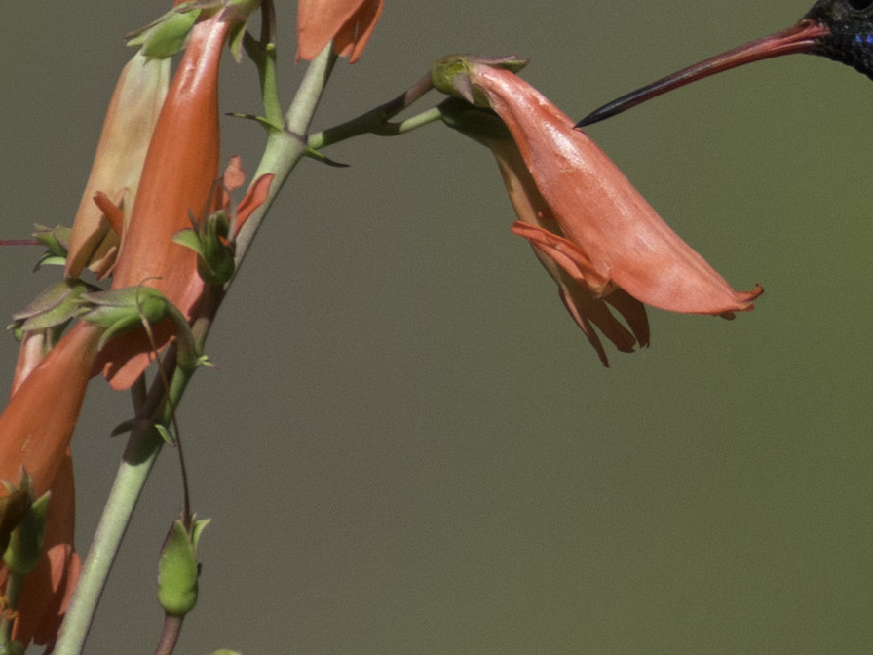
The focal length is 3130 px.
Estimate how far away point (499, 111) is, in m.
0.269
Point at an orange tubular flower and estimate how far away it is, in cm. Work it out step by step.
Location: (174, 192)
Edge pixels: (121, 387), (223, 8)
Size in the image = √((223 − 121)² + (387 − 8)²) = 392 px
Actual size ≈ 3.2 cm
Distance = focal length × actual size / size in the image = 3130 × 3.2 / 392 = 25.6 cm
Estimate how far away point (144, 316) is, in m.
0.248
